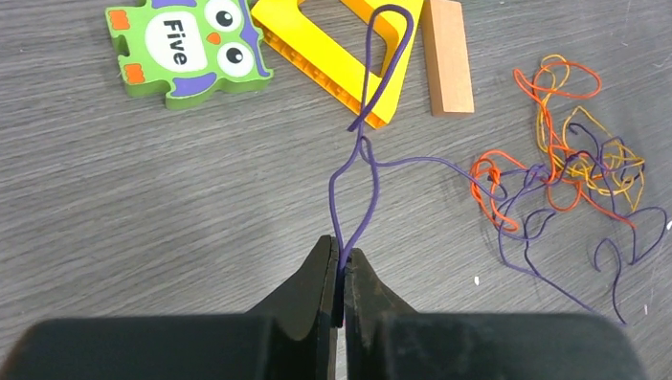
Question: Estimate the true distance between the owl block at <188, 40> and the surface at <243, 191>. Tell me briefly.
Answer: roughly 7.8 cm

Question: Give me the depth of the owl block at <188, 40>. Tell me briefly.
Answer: Looks like 20.1 cm.

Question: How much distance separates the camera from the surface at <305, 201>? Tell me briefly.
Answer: Depth: 23.4 cm.

